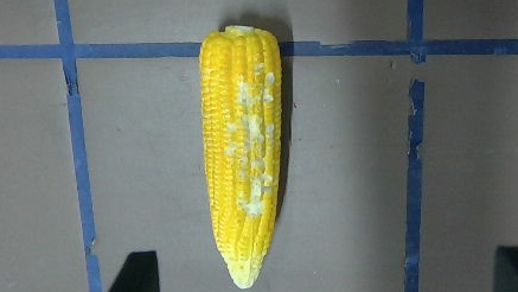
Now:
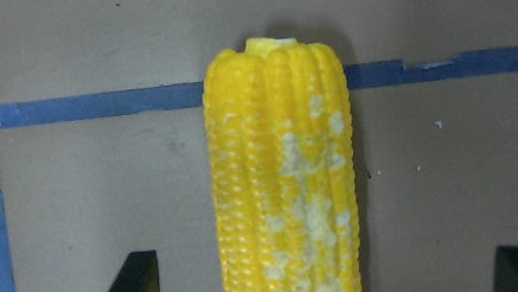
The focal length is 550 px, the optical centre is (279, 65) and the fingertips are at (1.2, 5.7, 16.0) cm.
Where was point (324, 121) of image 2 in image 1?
[262, 77]
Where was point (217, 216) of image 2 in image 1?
[203, 121]
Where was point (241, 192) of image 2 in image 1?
[215, 110]
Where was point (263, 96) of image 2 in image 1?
[230, 61]
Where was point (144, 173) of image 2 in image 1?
[163, 92]
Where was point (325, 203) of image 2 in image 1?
[259, 120]
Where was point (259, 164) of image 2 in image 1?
[224, 96]
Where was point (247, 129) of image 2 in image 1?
[220, 78]
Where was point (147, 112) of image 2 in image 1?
[167, 57]
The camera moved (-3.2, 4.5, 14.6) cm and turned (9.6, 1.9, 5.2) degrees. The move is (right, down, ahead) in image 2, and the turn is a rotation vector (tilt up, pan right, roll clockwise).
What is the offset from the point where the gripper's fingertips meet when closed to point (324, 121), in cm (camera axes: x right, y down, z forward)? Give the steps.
Same point in image 1: (262, 77)
Lens distortion: small
Corrected for the turn = (262, 77) rotated by (-9.6, -1.9, -5.2) degrees = (249, 173)
Shift in x = 249 − 324 = -75 px
Pixels from centre = 249 − 279 = -30 px
Depth = (focal length × move right − pixels from centre × move ahead) / shift = (550 × (-3.2) − (-30) × 14.6) / (-75) = (-1760 − (-438)) / (-75) = -1322 / (-75) = 17.6 cm
Right of the camera = (x − centre x) × depth / focal length = (324 − 279) × 17.6 / 550 = 1.4 cm
Down from the camera = (y − centre y) × depth / focal length = (121 − 65) × 17.6 / 550 = 1.8 cm
Offset = (right, down, depth) − fingertips = (1.4, 1.8, 17.6) − (1.2, 5.7, 16.0) = (0.2, -3.9, 1.6) cm
Is that point where the fingertips would close? no
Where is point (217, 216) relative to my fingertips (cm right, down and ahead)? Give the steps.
Same point in image 1: (203, 121)
Lens distortion: small, but the shift is too small to rely on once the turn is undone
Estimated depth ≈ 19.1 cm
Right of the camera = (x − centre x) × depth / focal length = (217 − 279) × 19.1 / 550 = -2.2 cm
Down from the camera = (y − centre y) × depth / focal length = (216 − 65) × 19.1 / 550 = 5.2 cm
Offset = (right, down, depth) − fingertips = (-2.2, 5.2, 19.1) − (1.2, 5.7, 16.0) = (-3.4, -0.5, 3.1) cm
Is that point where the fingertips would close? no
